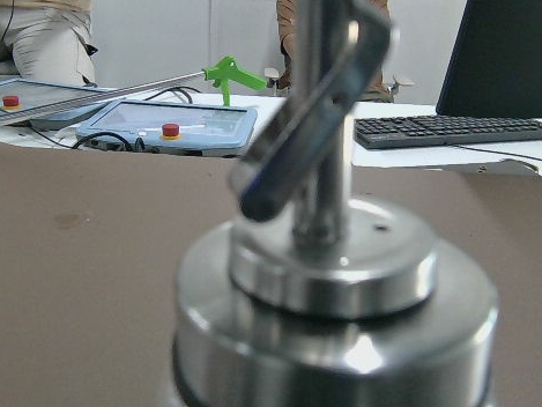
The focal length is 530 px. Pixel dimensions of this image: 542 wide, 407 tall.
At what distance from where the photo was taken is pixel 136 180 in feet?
1.842

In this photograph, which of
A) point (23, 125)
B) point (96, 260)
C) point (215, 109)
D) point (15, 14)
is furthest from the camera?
point (15, 14)

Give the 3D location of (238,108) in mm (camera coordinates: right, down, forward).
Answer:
(-65, -191, 1062)

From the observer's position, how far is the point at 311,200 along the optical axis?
0.532ft

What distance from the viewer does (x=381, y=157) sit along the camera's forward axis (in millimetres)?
965

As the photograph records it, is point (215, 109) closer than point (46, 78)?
Yes

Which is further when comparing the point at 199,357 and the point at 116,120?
the point at 116,120

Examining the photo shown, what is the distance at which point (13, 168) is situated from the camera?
568 mm

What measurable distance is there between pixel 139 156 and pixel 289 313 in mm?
503

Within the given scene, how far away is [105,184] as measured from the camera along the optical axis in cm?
54.8

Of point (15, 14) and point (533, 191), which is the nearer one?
point (533, 191)

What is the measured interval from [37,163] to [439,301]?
1.727ft

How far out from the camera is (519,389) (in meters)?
0.327

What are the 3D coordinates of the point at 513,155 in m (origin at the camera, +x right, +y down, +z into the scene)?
(0.459, -0.091, 1.021)

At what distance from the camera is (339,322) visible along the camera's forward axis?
5.89 inches

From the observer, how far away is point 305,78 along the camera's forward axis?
0.150m

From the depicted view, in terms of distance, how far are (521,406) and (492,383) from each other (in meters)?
0.020

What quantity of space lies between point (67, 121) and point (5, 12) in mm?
793

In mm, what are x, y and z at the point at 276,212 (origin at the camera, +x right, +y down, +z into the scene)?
(2, 2, 153)

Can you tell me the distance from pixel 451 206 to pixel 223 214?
0.234 meters

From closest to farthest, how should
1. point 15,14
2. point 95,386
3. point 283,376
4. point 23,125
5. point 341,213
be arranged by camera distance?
point 283,376 → point 341,213 → point 95,386 → point 23,125 → point 15,14

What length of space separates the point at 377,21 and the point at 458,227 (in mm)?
406

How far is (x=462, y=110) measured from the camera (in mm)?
724
